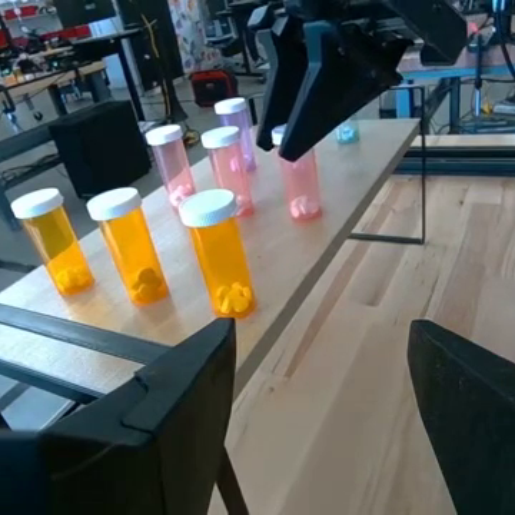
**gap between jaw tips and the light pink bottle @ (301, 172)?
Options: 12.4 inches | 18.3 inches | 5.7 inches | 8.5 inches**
8.5 inches

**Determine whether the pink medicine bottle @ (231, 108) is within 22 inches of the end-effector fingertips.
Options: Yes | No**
Yes

